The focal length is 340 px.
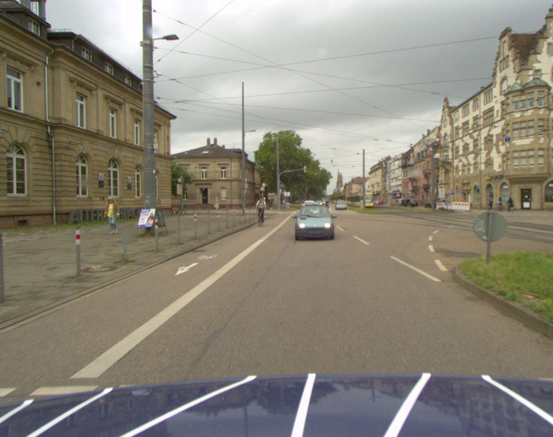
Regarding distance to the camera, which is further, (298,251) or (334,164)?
(334,164)

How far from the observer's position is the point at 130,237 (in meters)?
15.8

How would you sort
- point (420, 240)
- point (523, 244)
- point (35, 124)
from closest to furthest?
point (523, 244)
point (420, 240)
point (35, 124)

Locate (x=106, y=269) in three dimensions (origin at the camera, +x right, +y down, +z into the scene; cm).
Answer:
(-419, 127, 917)

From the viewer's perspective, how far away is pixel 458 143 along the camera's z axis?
58646 mm

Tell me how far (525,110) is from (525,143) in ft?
13.4

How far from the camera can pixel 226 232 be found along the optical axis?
18353 millimetres

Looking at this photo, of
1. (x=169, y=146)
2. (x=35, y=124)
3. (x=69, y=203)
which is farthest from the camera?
(x=169, y=146)

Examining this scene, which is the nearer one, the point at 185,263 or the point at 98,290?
the point at 98,290

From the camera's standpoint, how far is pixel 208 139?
2703 inches

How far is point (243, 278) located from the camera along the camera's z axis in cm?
782

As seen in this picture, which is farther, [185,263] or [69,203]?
[69,203]

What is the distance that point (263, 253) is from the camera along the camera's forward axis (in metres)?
11.3

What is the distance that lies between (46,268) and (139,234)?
769 cm

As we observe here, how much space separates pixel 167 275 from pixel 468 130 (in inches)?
2401

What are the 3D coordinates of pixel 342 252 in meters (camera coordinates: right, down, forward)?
(2.16, 1.09, 10.66)

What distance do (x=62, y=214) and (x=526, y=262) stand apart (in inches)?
891

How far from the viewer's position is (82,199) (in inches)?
895

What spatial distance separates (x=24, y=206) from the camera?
63.2 ft

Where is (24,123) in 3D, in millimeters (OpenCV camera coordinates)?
(-12943, -5019, 19112)

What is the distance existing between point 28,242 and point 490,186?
179 ft

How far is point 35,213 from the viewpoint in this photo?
19.8 meters

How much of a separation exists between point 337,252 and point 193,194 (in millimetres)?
56888
